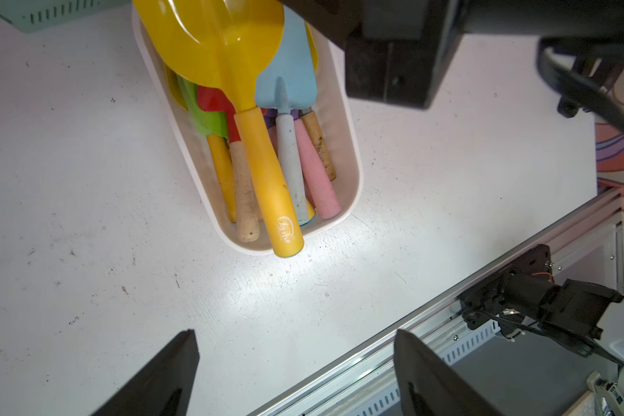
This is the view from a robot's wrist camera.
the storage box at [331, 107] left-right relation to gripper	Right
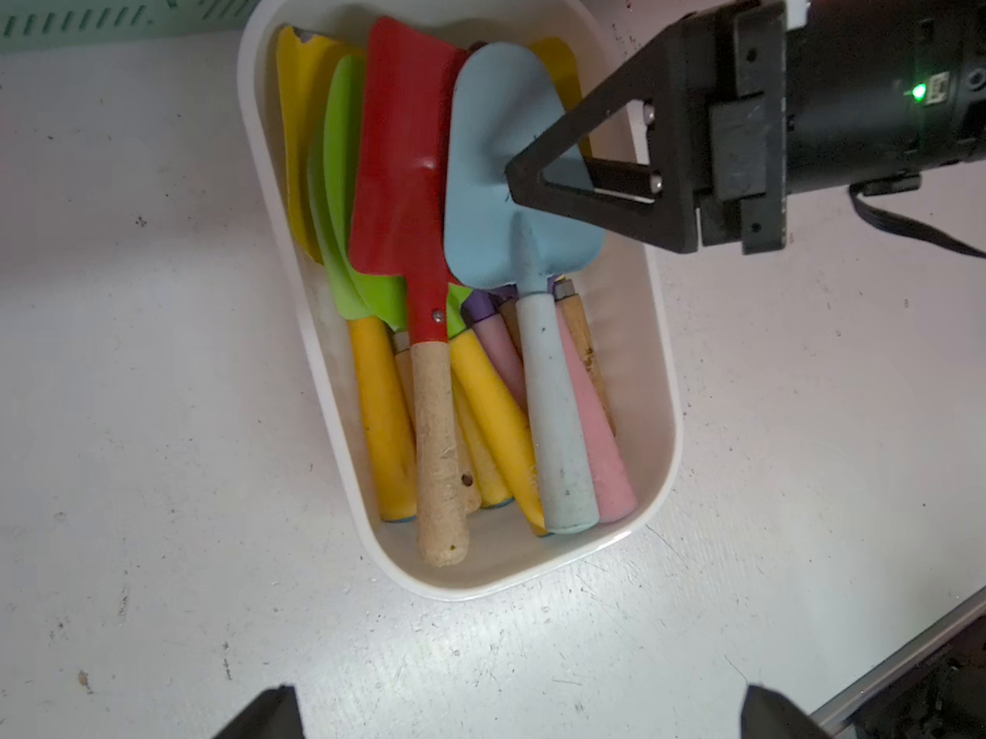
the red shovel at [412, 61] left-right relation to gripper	Left
